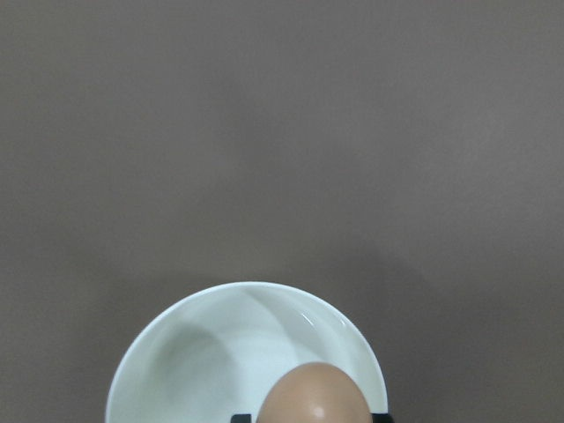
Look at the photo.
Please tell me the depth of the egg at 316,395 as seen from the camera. 15 cm
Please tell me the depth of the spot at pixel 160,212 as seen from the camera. 19 cm
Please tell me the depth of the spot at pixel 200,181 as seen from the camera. 19 cm
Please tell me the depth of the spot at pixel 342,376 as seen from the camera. 16 cm
